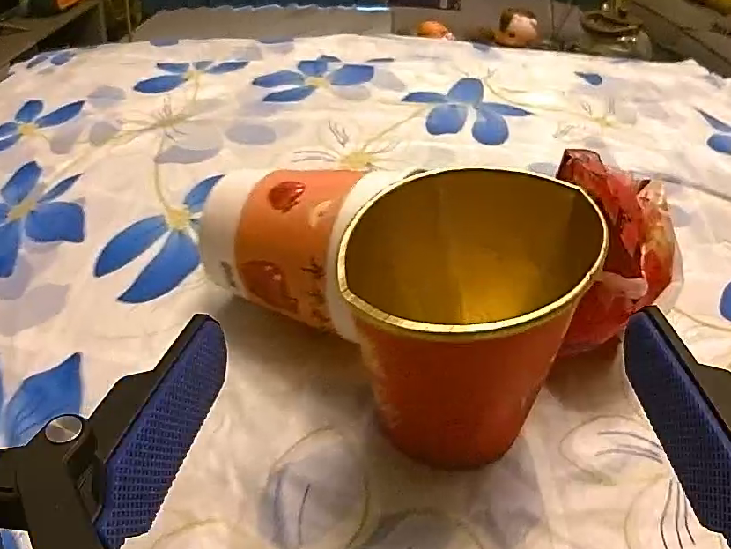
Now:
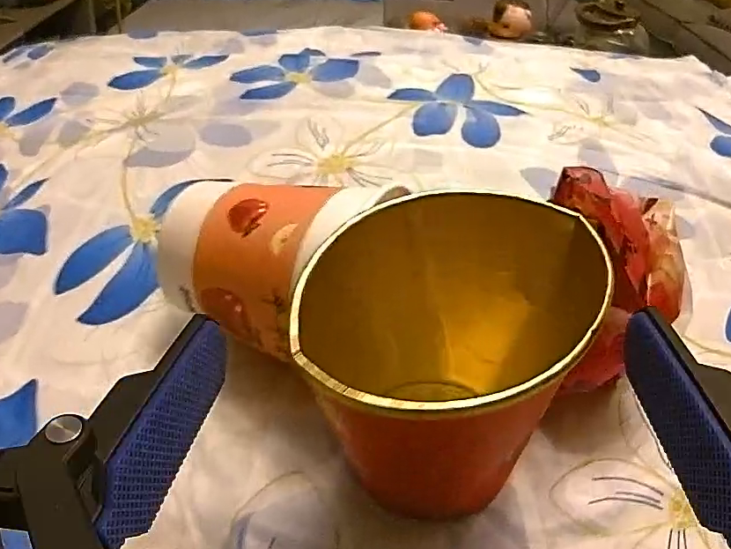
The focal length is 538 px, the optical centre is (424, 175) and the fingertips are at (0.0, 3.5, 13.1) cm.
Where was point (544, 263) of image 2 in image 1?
[549, 230]
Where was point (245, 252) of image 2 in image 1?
[285, 226]
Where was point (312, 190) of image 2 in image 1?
[343, 174]
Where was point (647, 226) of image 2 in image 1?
[640, 202]
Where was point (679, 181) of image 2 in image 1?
[676, 175]
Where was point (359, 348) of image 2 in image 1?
[390, 304]
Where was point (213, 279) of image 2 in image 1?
[254, 253]
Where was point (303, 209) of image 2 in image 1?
[337, 188]
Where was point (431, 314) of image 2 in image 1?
[451, 281]
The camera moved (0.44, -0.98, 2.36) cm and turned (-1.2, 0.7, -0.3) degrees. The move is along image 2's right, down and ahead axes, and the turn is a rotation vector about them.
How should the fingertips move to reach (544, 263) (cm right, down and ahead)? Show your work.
In image 1: (549, 230)
Lens distortion: small
Without the rotation = (549, 230) rotated by (1.2, -0.7, 0.3) degrees = (542, 219)
Disparity in y = 219 - 263 = -44 px
Pixels from centre = 219 - 175 = 44 px
Depth = (focal length * move down - pixels from centre * move ahead) / disparity = (538 * (-0.98) - 44 * 2.36) / (-44) = (-527.24 - 103.84) / (-44) = -631.08 / (-44) = 14.3 cm
Right of the camera = (x - centre x) * depth / focal length = (544 - 424) * 14.3 / 538 = 3.2 cm
Down from the camera = (y - centre y) * depth / focal length = (263 - 175) * 14.3 / 538 = 2.3 cm
Offset = (right, down, depth) - fingertips = (3.2, 2.3, 14.3) - (0.0, 3.5, 13.1) = (3.2, -1.2, 1.2) cm
Between the fingers? maybe
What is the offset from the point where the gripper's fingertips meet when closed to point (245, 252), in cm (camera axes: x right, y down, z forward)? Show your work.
In image 1: (285, 226)
Lens distortion: small
Without the rotation = (285, 226) rotated by (1.2, -0.7, 0.3) degrees = (278, 214)
Disparity in y = 214 - 252 = -38 px
Pixels from centre = 214 - 175 = 39 px
Depth = (focal length * move down - pixels from centre * move ahead) / disparity = (538 * (-0.98) - 39 * 2.36) / (-38) = (-527.24 - 92.04) / (-38) = -619.28 / (-38) = 16.3 cm
Right of the camera ~ -5.7 cm
Down from the camera ~ 2.4 cm
Offset = (right, down, depth) - fingertips = (-5.7, 2.4, 16.3) - (0.0, 3.5, 13.1) = (-5.7, -1.1, 3.2) cm
Between the fingers? no
